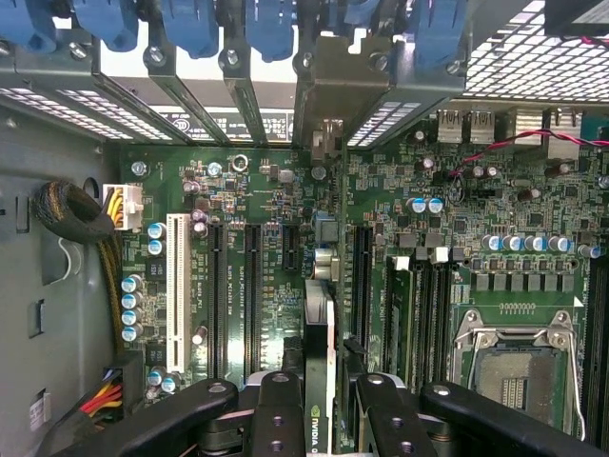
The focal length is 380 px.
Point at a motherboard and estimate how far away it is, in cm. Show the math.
Pixel: (451, 262)
Edges: (123, 296), (589, 288)
Apparent size = sqrt((589 - 123)^2 + (296 - 288)^2) = 466 px
Real size ≈ 27.1 cm
Depth = focal length * real size / apparent size = 380 * 27.1 / 466 = 22.1 cm
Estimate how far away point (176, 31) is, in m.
0.089
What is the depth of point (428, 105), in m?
0.119
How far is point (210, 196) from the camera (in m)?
0.211
